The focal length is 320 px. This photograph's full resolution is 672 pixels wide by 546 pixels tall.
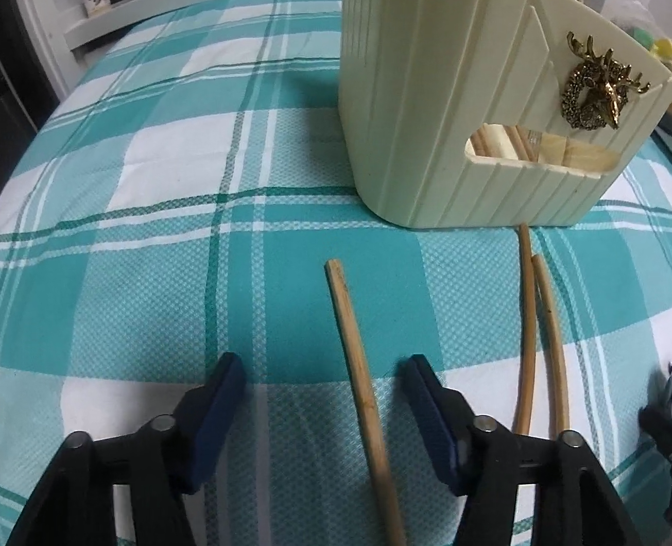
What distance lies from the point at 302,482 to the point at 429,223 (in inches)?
4.97

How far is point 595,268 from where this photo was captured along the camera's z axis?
15.0 centimetres

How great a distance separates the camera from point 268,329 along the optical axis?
0.126 meters

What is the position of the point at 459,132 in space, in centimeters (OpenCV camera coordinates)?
(4.4, -5.0, 9.9)

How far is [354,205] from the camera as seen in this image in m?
0.159

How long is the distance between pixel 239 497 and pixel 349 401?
58 mm

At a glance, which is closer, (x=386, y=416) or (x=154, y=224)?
(x=386, y=416)

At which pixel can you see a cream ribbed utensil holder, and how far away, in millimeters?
(433, 94), 88 millimeters

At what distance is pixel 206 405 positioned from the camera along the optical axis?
8.0 cm

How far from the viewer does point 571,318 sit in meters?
0.133

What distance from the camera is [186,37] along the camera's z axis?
29.3 cm

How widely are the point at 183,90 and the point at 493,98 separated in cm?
24.5

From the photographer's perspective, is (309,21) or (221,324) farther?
(309,21)

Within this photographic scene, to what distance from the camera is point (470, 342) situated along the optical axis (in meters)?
0.127

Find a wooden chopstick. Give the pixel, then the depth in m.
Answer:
(361, 393), 0.114 m

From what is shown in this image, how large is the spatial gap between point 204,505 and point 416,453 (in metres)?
0.085

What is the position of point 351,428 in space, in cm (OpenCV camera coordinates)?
(0.6, 5.8, 10.9)

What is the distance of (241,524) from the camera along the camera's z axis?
88 millimetres

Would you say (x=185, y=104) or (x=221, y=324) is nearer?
(x=221, y=324)
